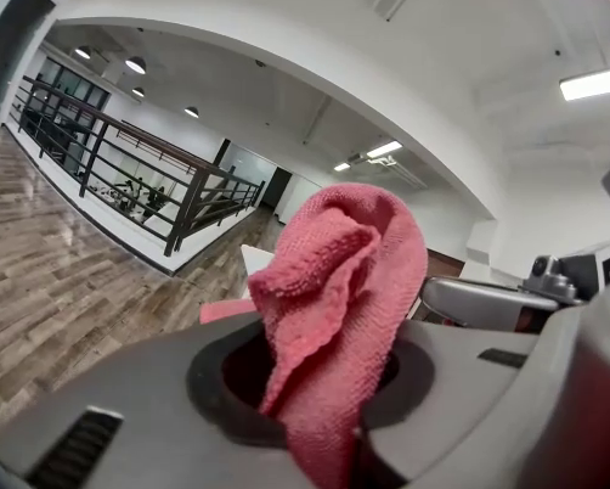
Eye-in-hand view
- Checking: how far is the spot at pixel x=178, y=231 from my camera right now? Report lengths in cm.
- 139.0 cm
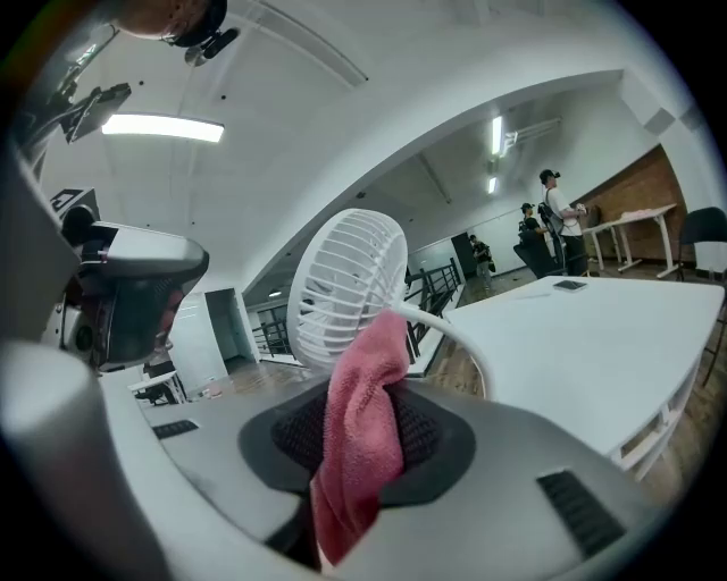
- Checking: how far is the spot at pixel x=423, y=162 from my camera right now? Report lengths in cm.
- 323.4 cm
